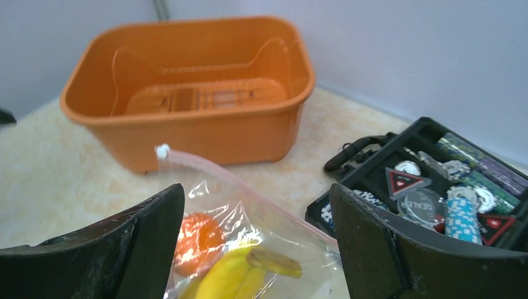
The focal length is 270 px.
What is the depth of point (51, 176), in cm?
50.4
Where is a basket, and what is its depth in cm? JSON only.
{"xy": [197, 85], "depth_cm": 62.9}
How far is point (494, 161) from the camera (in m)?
0.443
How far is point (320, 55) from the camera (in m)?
0.637
